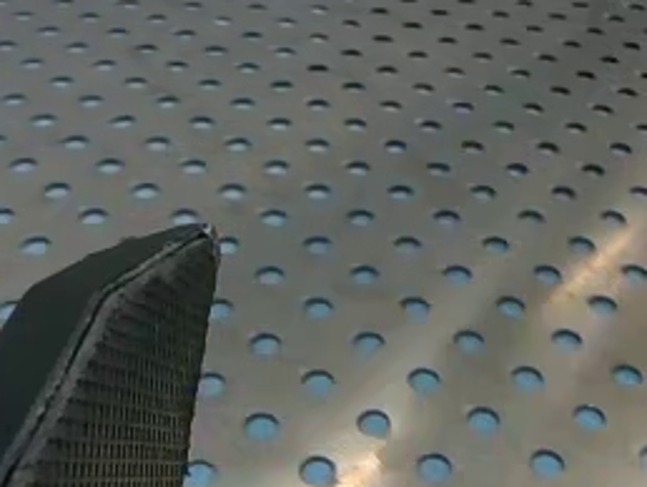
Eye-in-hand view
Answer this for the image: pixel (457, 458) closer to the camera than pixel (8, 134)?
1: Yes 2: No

1

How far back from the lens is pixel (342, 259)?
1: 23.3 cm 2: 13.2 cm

1

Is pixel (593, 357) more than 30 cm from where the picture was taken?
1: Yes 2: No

2

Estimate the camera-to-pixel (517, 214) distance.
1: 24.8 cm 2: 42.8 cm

1

